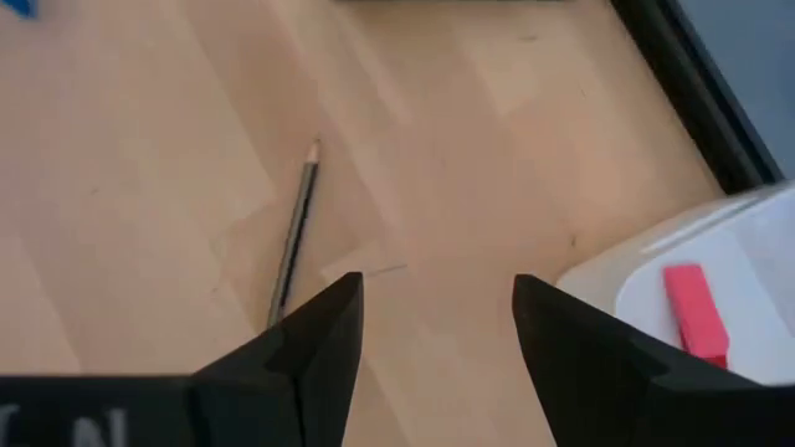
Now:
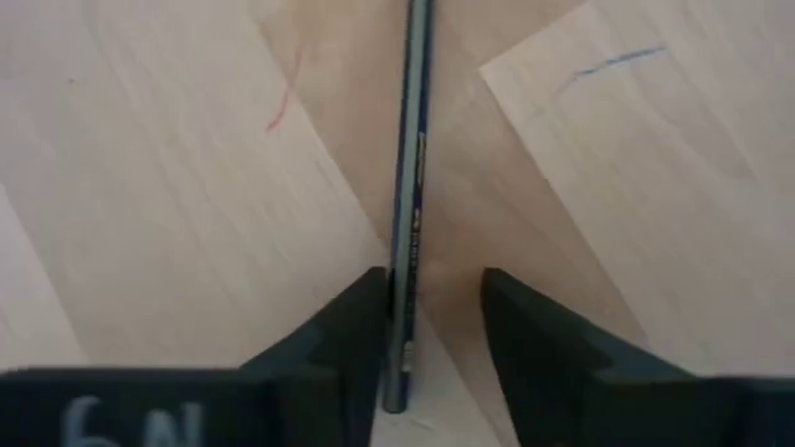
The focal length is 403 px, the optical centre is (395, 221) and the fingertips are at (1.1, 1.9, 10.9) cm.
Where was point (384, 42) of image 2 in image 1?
[273, 258]
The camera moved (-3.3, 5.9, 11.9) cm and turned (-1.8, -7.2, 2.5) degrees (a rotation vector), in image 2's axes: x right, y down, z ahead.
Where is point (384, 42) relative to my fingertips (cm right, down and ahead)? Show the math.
Same point in image 1: (273, 258)
Lens distortion: small
Without the rotation = (273, 258) rotated by (1.8, 7.2, -2.5) degrees = (328, 248)
Parallax in y = 248 - 42 = 206 px
Pixels from centre = 248 - 221 = 27 px
Depth = (focal length * move down - pixels from centre * move ahead) / parallax = (403 * 5.9 - 27 * 11.9) / 206 = (2377.7 - 321.3) / 206 = 2056.4 / 206 = 10.0 cm
Right of the camera = (x - centre x) * depth / focal length = (384 - 395) * 10.0 / 403 = -0.3 cm
Down from the camera = (y - centre y) * depth / focal length = (42 - 221) * 10.0 / 403 = -4.4 cm
Offset = (right, down, depth) - fingertips = (-0.3, -4.4, 10.0) - (1.1, 1.9, 10.9) = (-1.4, -6.3, -0.9) cm
Is that point where the fingertips would close? no
